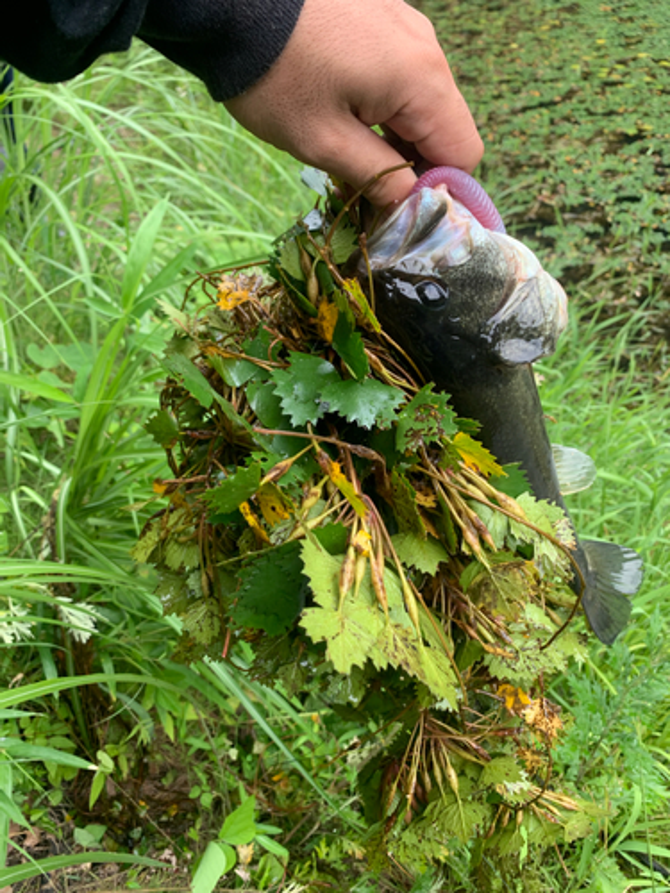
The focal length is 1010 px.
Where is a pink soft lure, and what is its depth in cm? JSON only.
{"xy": [463, 195], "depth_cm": 53.9}
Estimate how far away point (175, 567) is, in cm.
55.2
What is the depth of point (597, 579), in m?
0.671
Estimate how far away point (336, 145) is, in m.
0.523
